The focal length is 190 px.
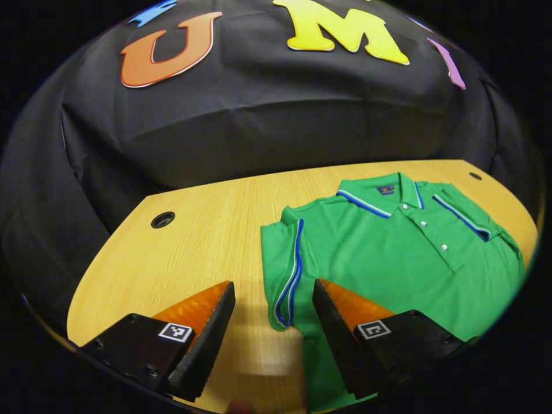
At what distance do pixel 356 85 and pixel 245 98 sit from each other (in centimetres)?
24.5

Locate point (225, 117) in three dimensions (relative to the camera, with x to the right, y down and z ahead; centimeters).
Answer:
(-10.4, -21.0, 32.5)

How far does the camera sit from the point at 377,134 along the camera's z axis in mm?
364

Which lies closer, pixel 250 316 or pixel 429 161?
pixel 250 316

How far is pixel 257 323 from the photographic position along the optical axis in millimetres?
127

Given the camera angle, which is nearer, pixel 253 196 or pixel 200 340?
pixel 200 340

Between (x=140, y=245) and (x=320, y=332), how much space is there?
27.7cm

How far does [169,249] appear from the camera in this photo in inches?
8.42

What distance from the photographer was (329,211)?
0.808 ft

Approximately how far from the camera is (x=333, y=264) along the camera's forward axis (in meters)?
0.173

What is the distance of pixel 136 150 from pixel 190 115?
170mm

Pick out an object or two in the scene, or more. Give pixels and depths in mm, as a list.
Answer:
- tabletop [208,241]: 222 mm

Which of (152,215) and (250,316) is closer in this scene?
(250,316)

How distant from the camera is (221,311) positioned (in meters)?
0.098

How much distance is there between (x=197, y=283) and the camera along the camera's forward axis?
0.538 ft

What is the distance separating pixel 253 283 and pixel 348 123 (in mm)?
394

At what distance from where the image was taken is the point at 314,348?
100mm

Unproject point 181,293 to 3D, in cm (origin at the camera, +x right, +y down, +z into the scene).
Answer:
(-9.7, 10.1, 15.2)
